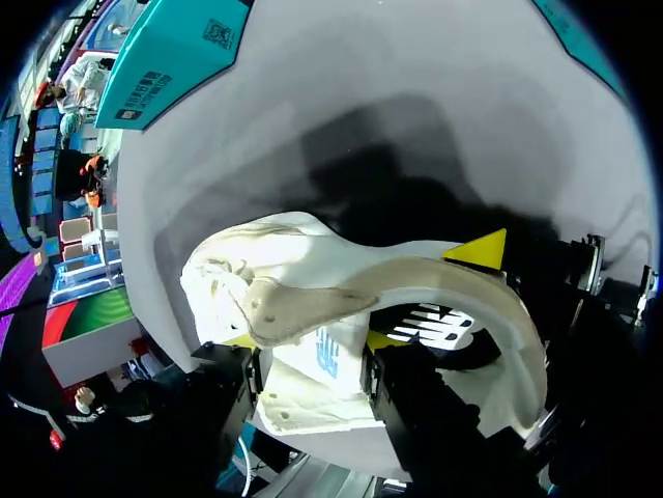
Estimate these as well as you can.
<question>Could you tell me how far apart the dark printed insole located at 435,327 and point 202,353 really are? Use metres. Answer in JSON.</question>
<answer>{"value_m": 0.121}</answer>
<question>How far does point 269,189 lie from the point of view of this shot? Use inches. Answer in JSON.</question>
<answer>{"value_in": 7.5}</answer>
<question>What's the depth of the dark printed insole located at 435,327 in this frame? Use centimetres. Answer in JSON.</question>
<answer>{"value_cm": 11.0}</answer>
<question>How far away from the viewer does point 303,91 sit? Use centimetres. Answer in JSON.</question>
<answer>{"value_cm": 16.0}</answer>
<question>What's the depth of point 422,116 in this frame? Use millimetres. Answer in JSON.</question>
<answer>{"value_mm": 125}</answer>
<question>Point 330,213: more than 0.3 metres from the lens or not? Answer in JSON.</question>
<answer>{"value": false}</answer>
